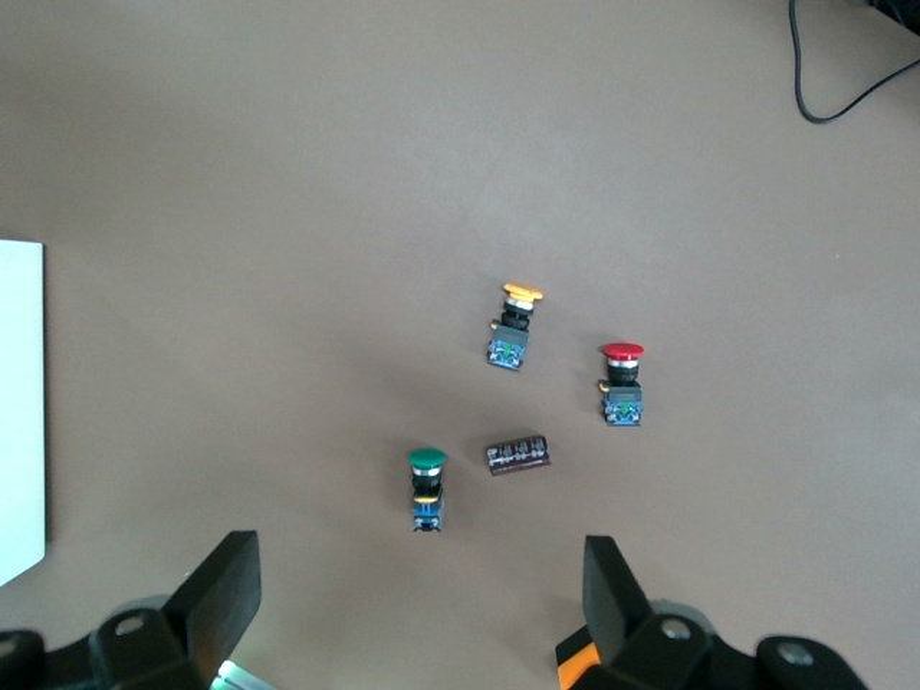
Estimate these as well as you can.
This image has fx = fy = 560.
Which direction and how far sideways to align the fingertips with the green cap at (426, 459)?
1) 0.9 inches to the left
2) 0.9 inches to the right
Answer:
1
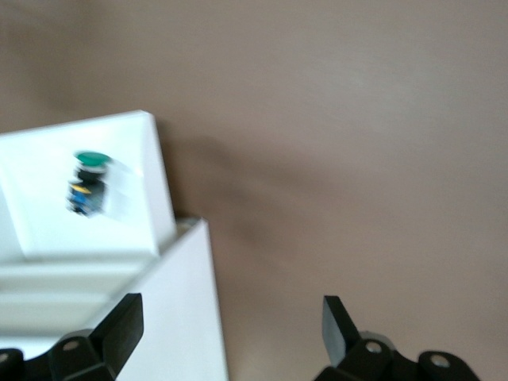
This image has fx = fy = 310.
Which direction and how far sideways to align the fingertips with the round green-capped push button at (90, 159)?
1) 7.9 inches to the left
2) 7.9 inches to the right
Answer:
1
